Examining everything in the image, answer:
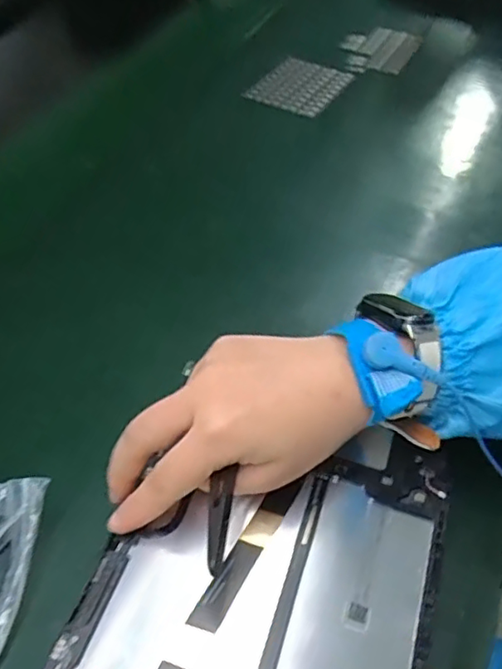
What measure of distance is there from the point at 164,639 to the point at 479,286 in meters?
0.220

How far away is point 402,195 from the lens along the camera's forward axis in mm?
495

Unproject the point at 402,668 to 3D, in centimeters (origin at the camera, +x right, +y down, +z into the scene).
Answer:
(6.3, 13.9, 23.3)

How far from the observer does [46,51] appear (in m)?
1.538

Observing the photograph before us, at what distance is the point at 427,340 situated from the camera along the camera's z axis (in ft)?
0.865

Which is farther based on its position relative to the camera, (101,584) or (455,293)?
(455,293)

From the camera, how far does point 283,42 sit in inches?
37.83

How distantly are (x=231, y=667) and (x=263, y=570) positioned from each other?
0.139 feet

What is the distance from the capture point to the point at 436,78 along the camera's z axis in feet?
2.179

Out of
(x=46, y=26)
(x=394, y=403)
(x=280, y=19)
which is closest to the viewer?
(x=394, y=403)

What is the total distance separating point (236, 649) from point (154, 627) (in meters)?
0.036

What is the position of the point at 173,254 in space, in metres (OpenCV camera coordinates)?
(-0.058, -0.059, 0.439)

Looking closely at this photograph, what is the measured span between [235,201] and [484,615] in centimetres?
33.6

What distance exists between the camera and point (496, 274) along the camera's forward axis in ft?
0.953

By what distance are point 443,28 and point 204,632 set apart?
758 millimetres

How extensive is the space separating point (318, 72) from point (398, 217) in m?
0.254

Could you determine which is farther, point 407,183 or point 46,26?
point 46,26

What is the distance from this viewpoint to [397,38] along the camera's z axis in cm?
69.7

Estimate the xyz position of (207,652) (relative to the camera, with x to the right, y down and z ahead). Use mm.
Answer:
(-18, 133, 235)

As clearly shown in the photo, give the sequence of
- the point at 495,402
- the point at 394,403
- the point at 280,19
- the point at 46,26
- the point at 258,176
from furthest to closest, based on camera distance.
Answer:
the point at 46,26 > the point at 280,19 > the point at 258,176 > the point at 495,402 > the point at 394,403

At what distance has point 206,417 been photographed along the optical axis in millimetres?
245

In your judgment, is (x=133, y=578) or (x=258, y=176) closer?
(x=133, y=578)

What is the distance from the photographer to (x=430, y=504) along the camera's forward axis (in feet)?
0.921
